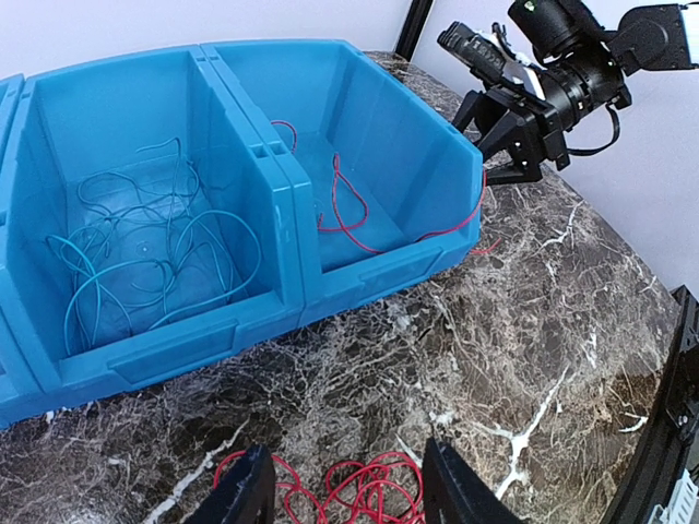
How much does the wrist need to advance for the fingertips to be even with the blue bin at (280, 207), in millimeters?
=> About 113 millimeters.
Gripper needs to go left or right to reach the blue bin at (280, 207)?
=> My answer: left.
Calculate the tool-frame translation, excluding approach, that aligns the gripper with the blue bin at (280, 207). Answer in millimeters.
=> You'd move 33 millimeters left and 39 millimeters up.
